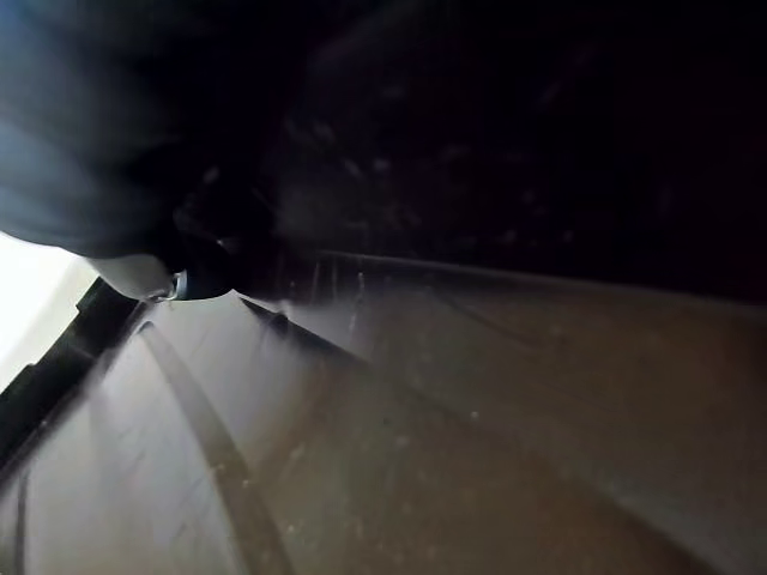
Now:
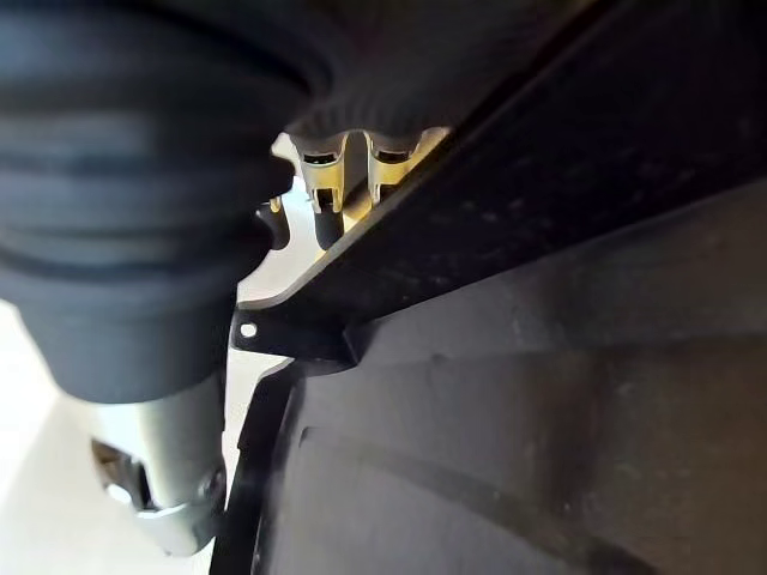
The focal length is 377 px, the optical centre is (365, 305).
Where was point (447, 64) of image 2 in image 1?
moved
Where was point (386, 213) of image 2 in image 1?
moved
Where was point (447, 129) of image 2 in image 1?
moved
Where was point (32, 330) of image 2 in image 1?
out of view
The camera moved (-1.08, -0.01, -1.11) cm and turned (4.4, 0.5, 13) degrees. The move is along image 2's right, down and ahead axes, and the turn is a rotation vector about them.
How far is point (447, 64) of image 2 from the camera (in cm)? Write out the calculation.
Match in image 1: it moved, so can't triangulate
Estimated depth ≈ 6.2 cm
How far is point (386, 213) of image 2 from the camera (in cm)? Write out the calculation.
Match in image 1: it moved, so can't triangulate
Estimated depth ≈ 9.3 cm
